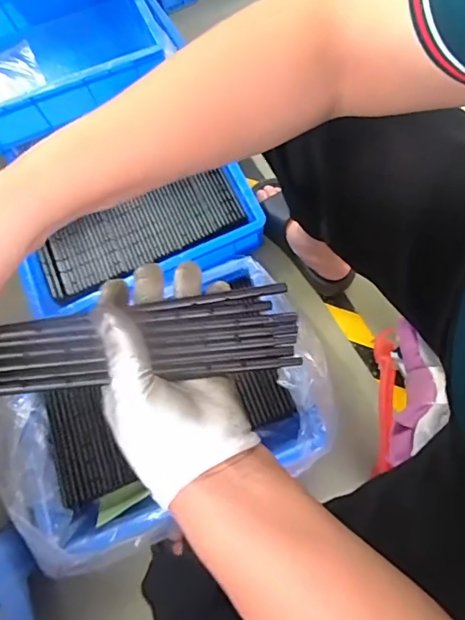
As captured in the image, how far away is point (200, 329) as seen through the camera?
1.089 feet

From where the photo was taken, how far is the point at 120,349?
283 millimetres

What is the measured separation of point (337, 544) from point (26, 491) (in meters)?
0.553

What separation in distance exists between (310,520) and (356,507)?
5.87 inches

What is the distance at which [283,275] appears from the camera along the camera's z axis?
2.737ft

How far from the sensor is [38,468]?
0.712 meters

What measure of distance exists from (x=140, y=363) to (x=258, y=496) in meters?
0.100

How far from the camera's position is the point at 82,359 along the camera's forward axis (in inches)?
12.37

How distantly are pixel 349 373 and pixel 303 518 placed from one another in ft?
1.759

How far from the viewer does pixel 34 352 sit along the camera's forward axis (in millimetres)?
314

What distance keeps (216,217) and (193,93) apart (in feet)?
1.918

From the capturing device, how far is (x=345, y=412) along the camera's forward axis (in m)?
0.766

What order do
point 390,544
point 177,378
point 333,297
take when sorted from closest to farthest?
point 177,378
point 390,544
point 333,297

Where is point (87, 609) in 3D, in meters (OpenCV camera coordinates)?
(-0.218, 0.450, 0.804)

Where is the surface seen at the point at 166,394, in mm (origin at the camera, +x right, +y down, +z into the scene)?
(-37, 47, 284)

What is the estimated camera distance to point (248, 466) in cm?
28.2

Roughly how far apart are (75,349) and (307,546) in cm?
18.3

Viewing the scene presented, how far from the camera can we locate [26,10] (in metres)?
0.911

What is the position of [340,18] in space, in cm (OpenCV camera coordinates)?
(6.4, -17.0, 24.5)

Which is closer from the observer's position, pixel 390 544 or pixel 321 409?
pixel 390 544

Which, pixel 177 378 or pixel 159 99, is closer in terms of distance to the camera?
pixel 159 99

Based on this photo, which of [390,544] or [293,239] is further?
[293,239]

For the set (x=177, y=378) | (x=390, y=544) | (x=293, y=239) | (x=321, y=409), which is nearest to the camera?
(x=177, y=378)
